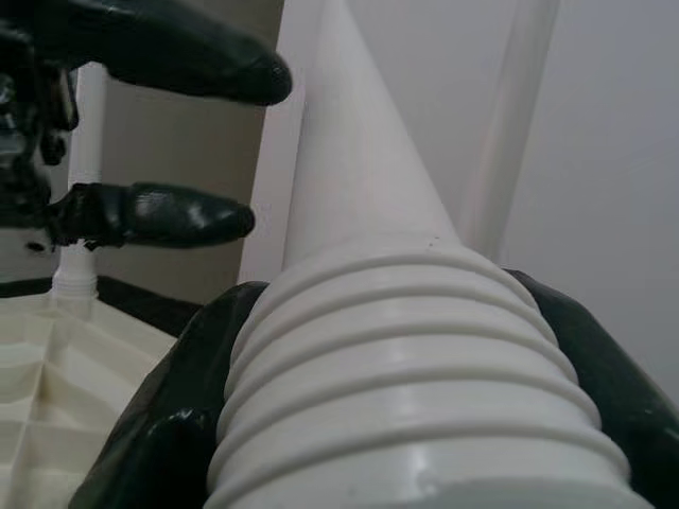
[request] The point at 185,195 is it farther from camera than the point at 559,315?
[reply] yes
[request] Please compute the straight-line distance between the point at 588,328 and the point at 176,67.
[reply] ~10.7 cm
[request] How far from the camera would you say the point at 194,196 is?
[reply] ~16.0 cm
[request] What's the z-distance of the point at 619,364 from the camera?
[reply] ~6.5 cm
